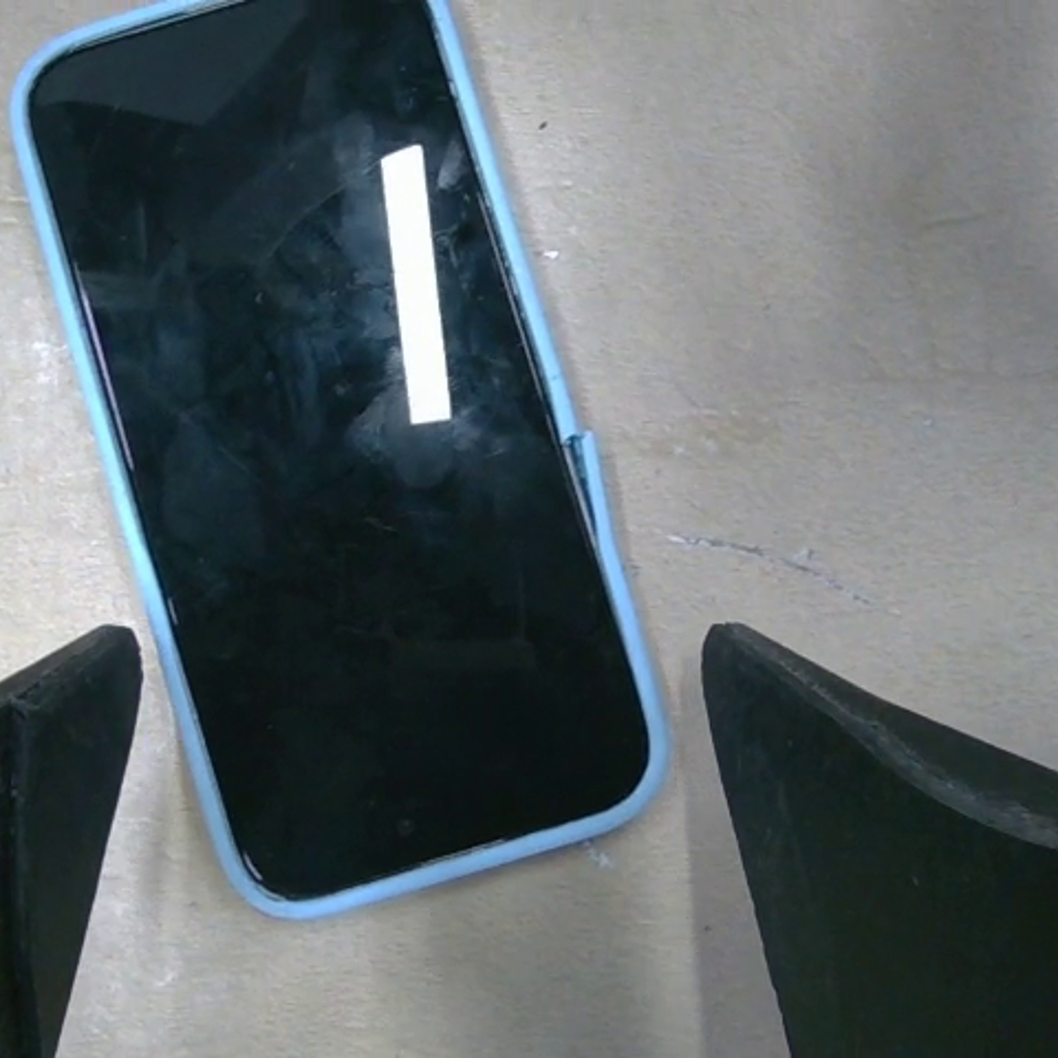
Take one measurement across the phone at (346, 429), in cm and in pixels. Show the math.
Physical span: about 8.0 cm
Edges: (115, 495), (558, 370)
Apparent span = sqrt((558 - 115)^2 + (495 - 370)^2) = 460 px
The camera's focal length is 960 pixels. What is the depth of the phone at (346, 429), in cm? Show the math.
Distance from the camera = focal length * physical span / apparent span = 960 * 8.0 / 460 = 16.7 cm
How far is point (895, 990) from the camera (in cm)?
8.9
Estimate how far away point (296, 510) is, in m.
0.164
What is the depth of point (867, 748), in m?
0.094
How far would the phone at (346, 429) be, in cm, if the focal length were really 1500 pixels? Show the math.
Distance from the camera = focal length * physical span / apparent span = 1500 * 8.0 / 460 = 26.1 cm
